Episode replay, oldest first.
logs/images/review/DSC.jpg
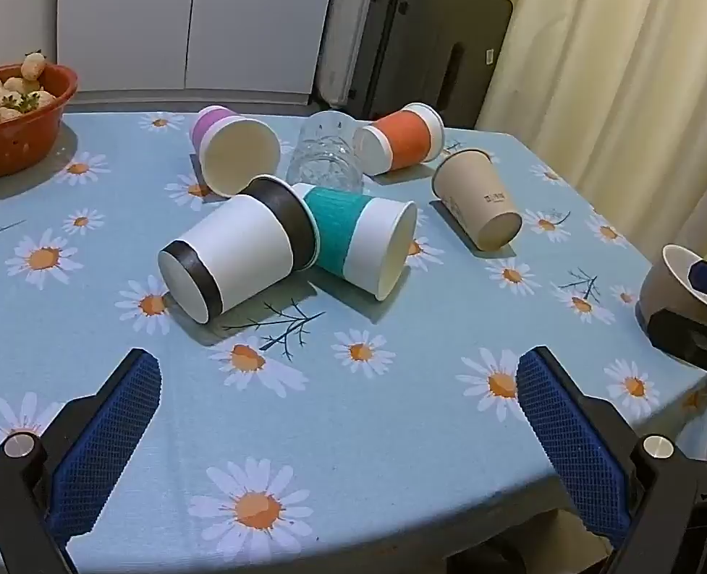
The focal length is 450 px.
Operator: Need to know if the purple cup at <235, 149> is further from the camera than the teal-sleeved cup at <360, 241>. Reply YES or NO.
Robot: YES
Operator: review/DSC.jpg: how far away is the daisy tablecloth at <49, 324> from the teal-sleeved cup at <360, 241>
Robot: 22 cm
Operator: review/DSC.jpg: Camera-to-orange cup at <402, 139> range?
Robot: 46 cm
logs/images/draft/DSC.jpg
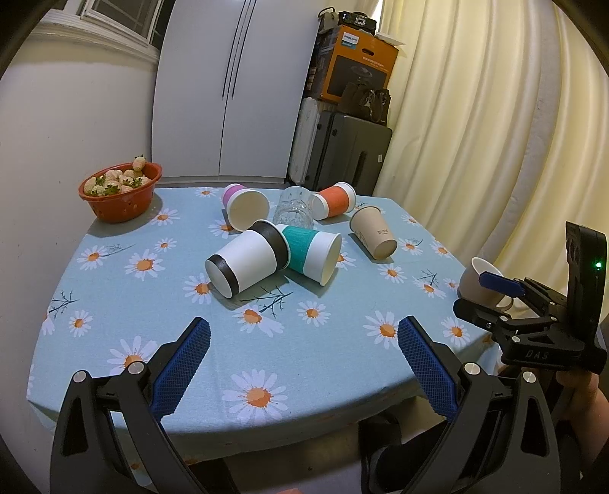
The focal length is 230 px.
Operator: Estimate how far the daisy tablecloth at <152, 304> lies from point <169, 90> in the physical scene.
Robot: 152 cm
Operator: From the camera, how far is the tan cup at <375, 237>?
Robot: 40 cm
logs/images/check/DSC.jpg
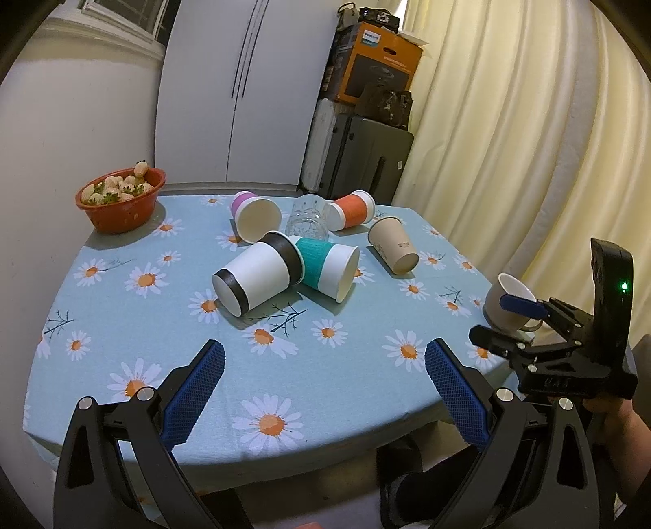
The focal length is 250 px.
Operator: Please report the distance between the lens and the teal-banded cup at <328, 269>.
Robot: 29 cm
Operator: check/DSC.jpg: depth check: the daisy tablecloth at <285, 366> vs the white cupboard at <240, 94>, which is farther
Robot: the white cupboard
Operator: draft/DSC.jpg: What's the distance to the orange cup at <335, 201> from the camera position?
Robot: 47 cm
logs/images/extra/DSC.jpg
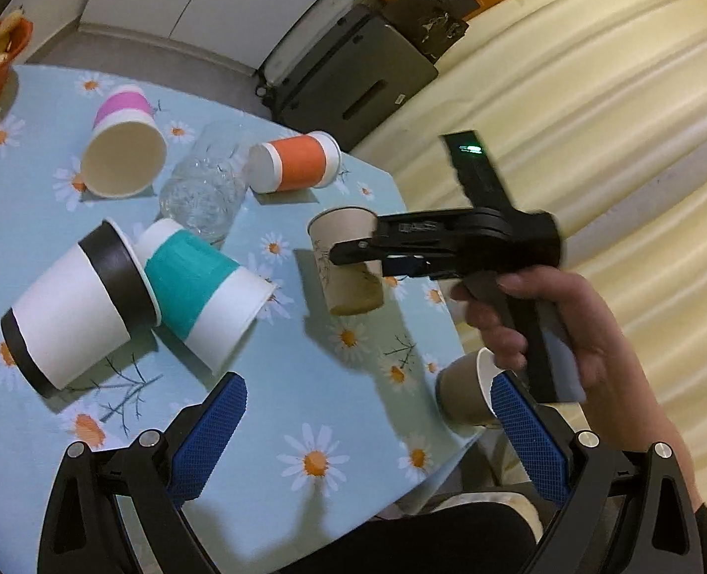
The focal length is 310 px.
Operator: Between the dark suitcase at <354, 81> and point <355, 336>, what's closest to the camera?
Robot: point <355, 336>
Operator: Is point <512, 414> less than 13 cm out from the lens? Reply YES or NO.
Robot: YES
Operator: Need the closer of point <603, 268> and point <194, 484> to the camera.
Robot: point <194, 484>
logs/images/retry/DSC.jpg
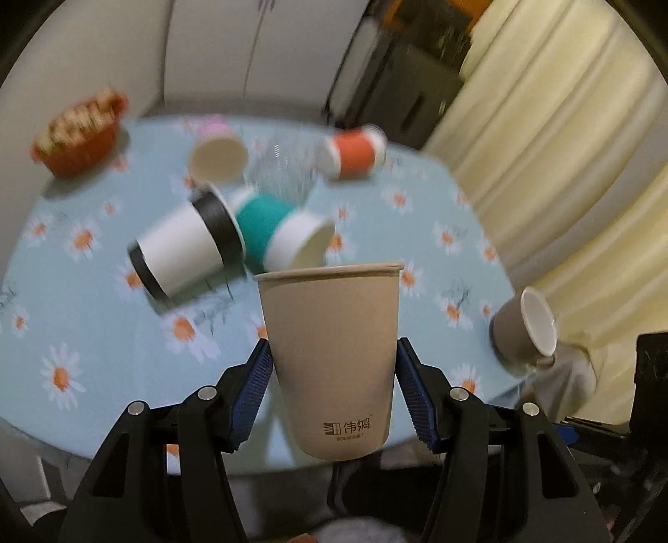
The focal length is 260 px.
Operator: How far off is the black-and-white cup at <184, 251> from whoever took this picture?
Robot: 18 cm
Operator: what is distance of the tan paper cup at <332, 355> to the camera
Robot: 9 cm
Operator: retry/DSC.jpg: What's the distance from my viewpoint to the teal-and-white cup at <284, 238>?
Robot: 20 cm
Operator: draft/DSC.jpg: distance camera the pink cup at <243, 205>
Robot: 37 cm
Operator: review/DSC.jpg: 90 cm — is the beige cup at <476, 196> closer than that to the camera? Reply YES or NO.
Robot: YES
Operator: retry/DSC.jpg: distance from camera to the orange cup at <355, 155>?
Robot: 33 cm
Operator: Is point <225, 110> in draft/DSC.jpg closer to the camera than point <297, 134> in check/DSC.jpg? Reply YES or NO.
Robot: YES
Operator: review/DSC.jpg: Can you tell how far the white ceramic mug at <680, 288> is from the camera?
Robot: 33 cm
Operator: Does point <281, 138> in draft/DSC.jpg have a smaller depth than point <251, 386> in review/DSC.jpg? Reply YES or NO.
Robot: NO
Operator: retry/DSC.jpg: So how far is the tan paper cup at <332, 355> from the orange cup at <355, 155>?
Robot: 32 cm
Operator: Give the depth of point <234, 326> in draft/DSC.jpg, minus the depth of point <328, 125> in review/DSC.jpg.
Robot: -15 cm
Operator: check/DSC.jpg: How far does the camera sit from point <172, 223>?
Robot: 38 cm
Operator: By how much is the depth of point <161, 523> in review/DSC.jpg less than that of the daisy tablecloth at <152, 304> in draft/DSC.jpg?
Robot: 5 cm
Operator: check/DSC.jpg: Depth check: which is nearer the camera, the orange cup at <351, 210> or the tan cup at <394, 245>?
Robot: the tan cup
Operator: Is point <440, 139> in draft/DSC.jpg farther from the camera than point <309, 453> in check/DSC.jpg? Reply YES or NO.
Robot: YES
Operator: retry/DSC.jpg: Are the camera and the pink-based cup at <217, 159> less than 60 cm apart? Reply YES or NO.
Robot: YES
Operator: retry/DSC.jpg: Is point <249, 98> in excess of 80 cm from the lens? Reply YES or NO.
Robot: YES
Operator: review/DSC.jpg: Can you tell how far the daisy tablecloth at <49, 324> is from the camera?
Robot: 25 cm
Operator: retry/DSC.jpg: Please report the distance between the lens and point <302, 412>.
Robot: 10 cm
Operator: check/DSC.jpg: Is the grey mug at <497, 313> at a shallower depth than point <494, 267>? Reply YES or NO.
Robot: YES
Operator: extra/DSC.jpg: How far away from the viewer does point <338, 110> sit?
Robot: 105 cm
